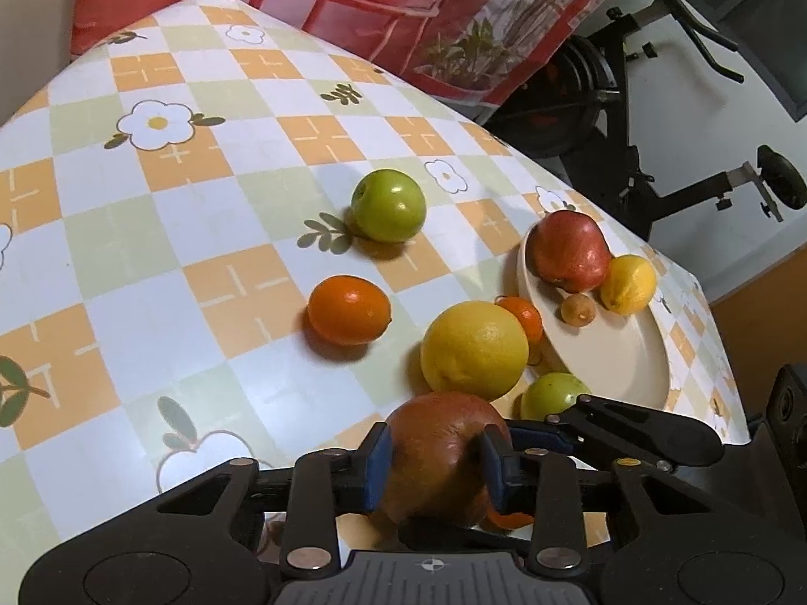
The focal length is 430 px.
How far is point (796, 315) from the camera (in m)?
0.708
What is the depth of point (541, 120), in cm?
126.7
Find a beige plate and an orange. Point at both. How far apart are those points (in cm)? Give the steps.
Beige plate: at (619, 358), depth: about 36.2 cm
Orange: at (349, 310), depth: about 19.6 cm
Gap across the image: about 21.2 cm
Depth gap = 36.2 - 19.6 = 16.6 cm
Distance = sqrt(gap across the image^2 + depth gap^2) = sqrt(21.2^2 + 16.6^2) = 26.9 cm
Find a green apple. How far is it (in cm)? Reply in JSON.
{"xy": [386, 202], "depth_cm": 23.5}
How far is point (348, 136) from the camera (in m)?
0.302
